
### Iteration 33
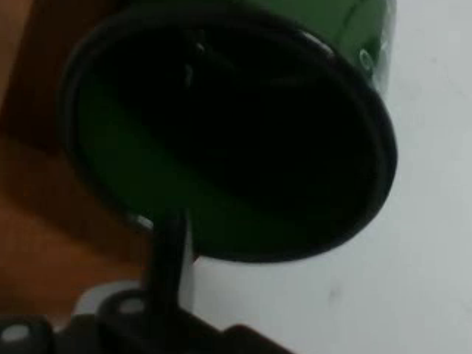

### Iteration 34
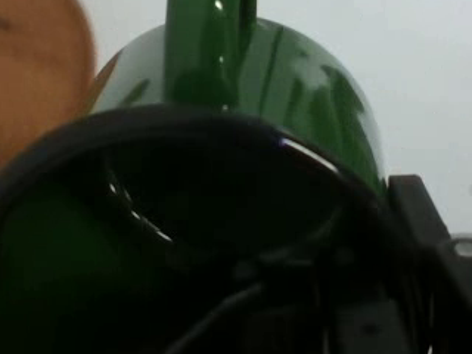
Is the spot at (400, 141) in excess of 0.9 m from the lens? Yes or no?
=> No
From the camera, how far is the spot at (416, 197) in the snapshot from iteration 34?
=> 0.184 m or so.
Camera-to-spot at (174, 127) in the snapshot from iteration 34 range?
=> 0.142 m or so.
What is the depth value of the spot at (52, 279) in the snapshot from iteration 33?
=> The camera is 0.277 m from the spot at (52, 279) in the snapshot from iteration 33.
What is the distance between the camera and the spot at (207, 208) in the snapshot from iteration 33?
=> 0.260 m or so.
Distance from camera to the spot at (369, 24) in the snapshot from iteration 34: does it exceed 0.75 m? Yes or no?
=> No
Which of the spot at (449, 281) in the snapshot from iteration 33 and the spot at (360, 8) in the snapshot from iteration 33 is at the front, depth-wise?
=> Going with the spot at (360, 8) in the snapshot from iteration 33.
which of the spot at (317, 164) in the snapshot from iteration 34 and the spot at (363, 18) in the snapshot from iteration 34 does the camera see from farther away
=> the spot at (363, 18) in the snapshot from iteration 34
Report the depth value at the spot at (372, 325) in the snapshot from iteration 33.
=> I'd say 0.333 m.
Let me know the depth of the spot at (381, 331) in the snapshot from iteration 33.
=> I'd say 0.334 m.
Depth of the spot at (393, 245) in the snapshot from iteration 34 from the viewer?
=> Close to 0.154 m.
